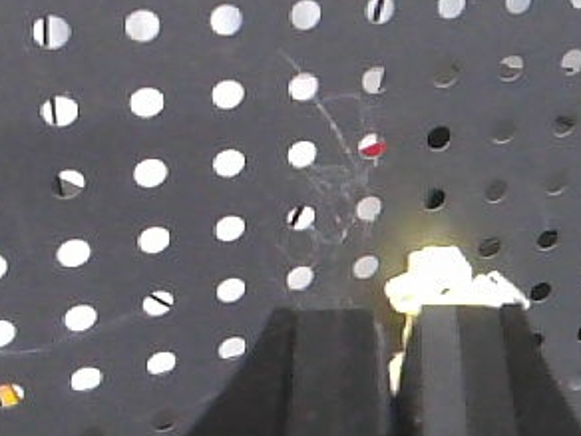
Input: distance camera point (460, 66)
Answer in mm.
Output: Roughly 205 mm.
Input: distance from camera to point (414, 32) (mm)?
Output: 198 mm from the camera.
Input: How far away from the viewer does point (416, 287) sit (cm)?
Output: 22.3 cm, roughly.
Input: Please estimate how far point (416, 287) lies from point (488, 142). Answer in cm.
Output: They're about 3.7 cm apart.
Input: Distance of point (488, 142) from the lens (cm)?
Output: Depth: 21.7 cm.
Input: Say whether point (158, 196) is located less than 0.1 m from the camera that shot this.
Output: Nope
